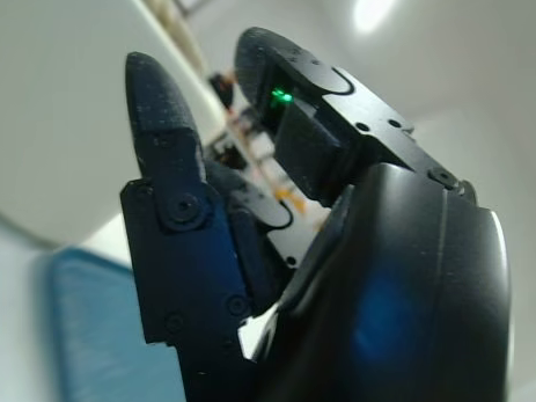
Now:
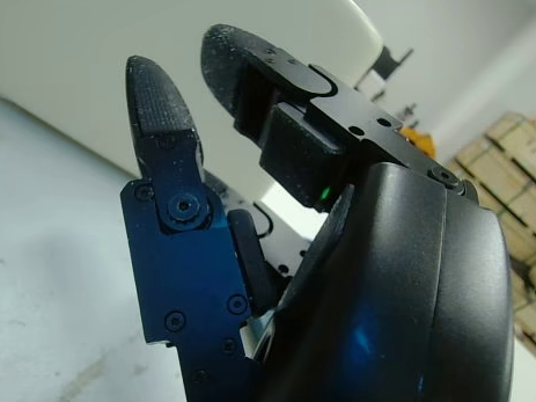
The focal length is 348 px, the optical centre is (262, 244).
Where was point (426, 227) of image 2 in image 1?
on the gripper
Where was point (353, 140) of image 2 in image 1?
on the gripper
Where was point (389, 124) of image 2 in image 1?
on the gripper
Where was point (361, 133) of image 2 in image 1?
on the gripper
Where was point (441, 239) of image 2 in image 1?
on the gripper
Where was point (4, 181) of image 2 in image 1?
out of view
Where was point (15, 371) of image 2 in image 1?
out of view
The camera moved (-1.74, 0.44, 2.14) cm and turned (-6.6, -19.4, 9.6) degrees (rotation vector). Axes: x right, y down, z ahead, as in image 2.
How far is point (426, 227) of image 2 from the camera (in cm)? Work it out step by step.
In image 1: it moves with the camera, so can't triangulate
Estimated depth ~ 6.6 cm
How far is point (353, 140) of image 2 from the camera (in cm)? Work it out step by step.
In image 1: it moves with the camera, so can't triangulate
Estimated depth ~ 8.7 cm
